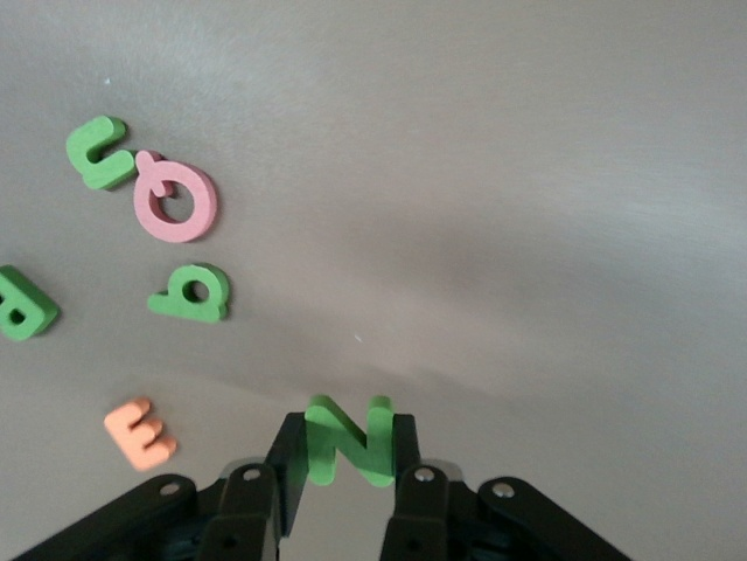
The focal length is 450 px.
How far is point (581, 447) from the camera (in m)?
0.212
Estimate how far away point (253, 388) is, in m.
0.211
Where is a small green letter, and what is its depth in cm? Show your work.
Pixel: (180, 303)
Edge pixels: (185, 318), (195, 264)
Size in the image = sqrt((195 - 185)^2 + (318 - 264)^2) = 55 px
Physical size: about 2.4 cm
Depth = focal length * physical size / size in the image = 450 * 2.4 / 55 = 19.6 cm
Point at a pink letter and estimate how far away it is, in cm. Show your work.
Pixel: (156, 174)
Edge pixels: (134, 196), (216, 196)
Size in the image = 216 - 134 = 82 px
Physical size: about 3.3 cm
Depth = focal length * physical size / size in the image = 450 * 3.3 / 82 = 18.1 cm
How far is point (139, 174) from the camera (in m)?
0.187
